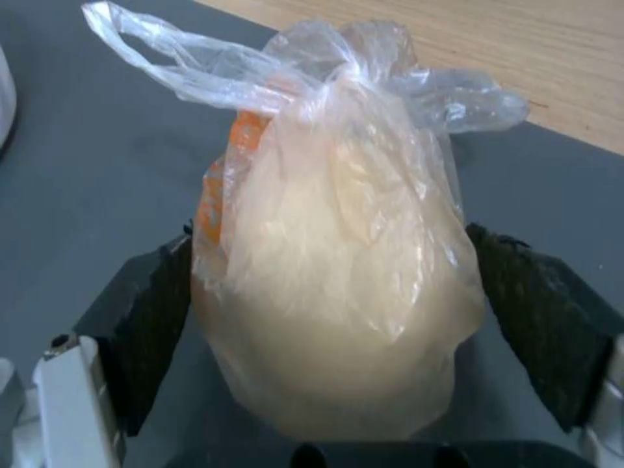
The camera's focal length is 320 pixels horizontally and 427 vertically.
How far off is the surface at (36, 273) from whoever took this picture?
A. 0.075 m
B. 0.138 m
B. 0.138 m
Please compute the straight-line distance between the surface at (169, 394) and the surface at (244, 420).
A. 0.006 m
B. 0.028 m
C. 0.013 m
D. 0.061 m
B. 0.028 m
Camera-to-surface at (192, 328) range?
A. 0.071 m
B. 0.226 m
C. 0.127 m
C. 0.127 m
